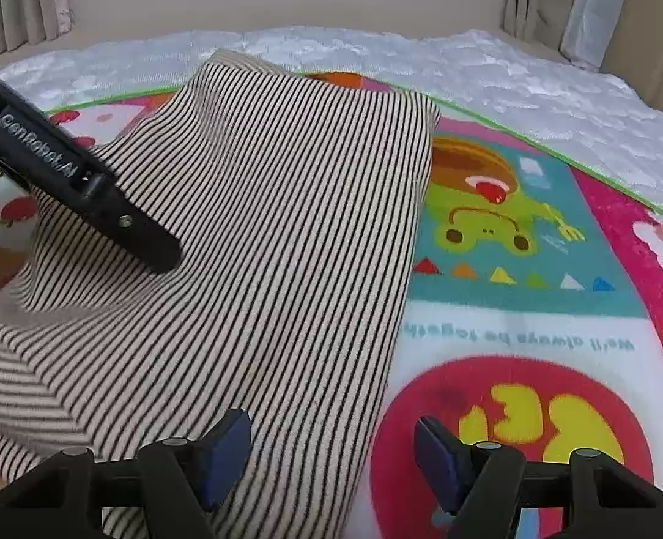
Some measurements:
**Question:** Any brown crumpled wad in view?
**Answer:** No

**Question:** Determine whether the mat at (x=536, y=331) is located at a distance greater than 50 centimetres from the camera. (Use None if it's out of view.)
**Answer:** No

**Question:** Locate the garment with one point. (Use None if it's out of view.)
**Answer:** (x=261, y=245)

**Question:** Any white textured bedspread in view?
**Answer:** Yes

